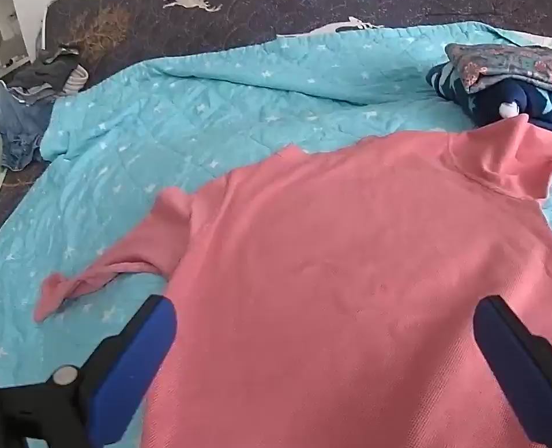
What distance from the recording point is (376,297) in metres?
0.267

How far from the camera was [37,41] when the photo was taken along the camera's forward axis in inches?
43.86

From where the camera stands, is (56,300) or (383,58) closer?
(56,300)

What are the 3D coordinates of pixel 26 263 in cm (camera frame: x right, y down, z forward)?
(-50.9, 8.6, 58.9)

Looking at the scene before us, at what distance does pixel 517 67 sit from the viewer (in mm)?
351

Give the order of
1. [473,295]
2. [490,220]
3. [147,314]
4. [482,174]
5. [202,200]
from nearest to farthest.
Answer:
[147,314] < [473,295] < [490,220] < [482,174] < [202,200]

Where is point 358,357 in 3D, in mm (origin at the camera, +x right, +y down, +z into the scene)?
(55, 94, 232)

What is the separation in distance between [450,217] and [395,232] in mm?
58

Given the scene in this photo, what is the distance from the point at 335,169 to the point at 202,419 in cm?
30.5

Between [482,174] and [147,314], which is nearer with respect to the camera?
[147,314]

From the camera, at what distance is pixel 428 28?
786mm

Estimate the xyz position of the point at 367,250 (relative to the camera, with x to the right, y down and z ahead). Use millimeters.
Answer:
(80, 24, 307)

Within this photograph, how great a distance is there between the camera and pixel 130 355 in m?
0.084

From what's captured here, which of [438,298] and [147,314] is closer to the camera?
[147,314]

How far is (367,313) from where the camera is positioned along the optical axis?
0.849ft

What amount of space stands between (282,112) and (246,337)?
0.558 meters

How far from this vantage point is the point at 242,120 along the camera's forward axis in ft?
2.413

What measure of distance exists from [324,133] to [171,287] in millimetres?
323

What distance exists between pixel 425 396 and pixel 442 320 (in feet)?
0.209

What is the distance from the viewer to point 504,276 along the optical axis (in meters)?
0.243

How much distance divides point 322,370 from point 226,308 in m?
0.100

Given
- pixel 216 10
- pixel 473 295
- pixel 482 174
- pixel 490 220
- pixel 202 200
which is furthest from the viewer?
pixel 216 10

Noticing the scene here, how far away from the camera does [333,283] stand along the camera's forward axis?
288 millimetres
